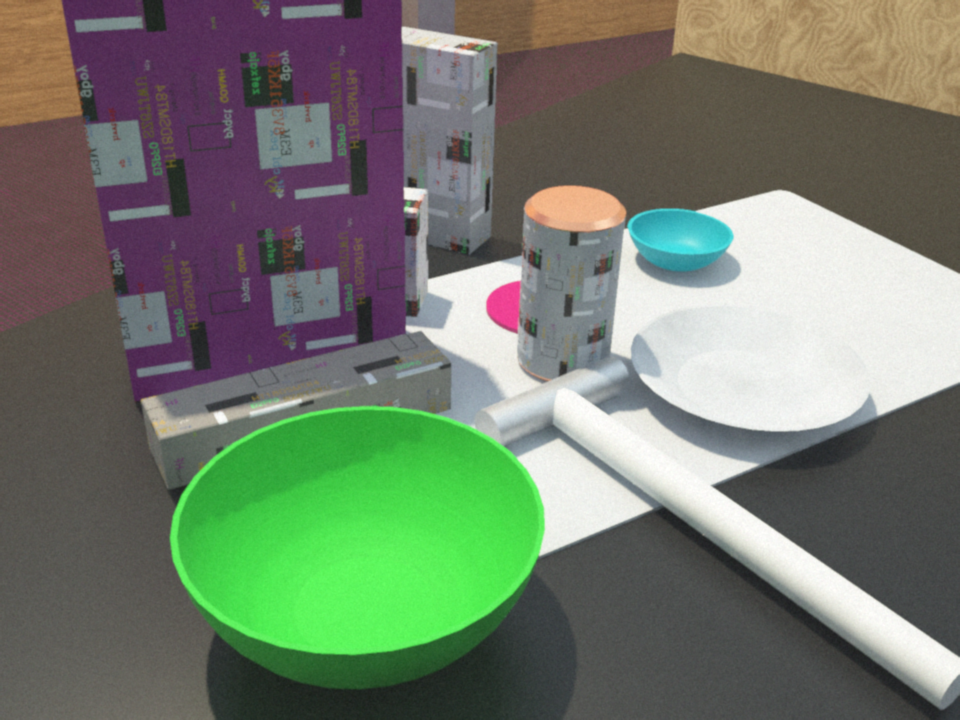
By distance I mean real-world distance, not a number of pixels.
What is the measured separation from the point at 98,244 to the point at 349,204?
6.816 ft

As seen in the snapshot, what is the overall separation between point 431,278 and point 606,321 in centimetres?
19.9

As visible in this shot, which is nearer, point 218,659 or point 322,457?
point 218,659

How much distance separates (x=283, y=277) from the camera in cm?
68.1

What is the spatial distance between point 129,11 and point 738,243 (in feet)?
1.811

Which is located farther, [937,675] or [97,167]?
[97,167]

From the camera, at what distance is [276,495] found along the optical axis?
564 mm

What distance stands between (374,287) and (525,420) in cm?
14.4

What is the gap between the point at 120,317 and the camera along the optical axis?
0.656 meters

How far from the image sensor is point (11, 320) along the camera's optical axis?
2243 millimetres

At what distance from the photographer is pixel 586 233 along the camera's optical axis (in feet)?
2.156

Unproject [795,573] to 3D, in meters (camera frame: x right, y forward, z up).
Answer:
(0.163, 0.539, -0.110)

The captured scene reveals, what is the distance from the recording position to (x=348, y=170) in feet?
2.161

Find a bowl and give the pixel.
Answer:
[358, 544]

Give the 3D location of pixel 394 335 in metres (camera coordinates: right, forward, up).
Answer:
(-0.060, 0.735, 0.017)

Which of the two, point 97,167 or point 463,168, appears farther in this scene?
point 463,168

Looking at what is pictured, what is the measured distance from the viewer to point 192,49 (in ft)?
1.930

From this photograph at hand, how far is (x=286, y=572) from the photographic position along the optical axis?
0.551 metres
